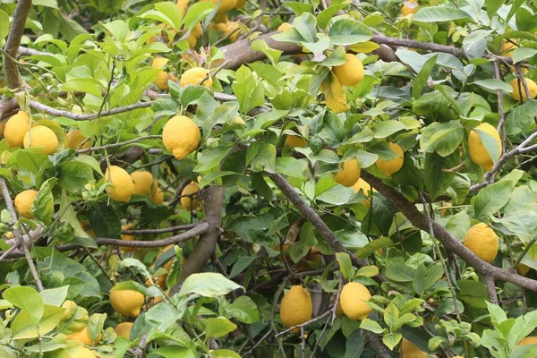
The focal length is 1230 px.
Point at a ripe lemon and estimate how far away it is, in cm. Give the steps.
Location: (480, 148)
Endpoints: (482, 166), (484, 123)
Span in the image = sqrt((484 - 482)**2 + (166 - 123)**2) = 43 px
Real span ~ 8.3 cm
Depth = focal length * real span / span in the image = 1230 * 8.3 / 43 = 237.4 cm
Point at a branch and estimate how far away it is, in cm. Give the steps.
Location: (316, 221)
Endpoints: (267, 172), (380, 282)
Span in the image = sqrt((380 - 267)**2 + (282 - 172)**2) = 158 px
Real span ~ 32.7 cm
Depth = focal length * real span / span in the image = 1230 * 32.7 / 158 = 254.6 cm
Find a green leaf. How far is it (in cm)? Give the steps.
Location: (208, 285)
Endpoints: (181, 286), (242, 286)
Span in the image = 242 - 181 = 61 px
Real span ~ 9.8 cm
Depth = focal length * real span / span in the image = 1230 * 9.8 / 61 = 197.6 cm
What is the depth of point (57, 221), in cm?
246.8
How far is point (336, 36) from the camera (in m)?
2.274
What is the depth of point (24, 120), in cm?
246.3
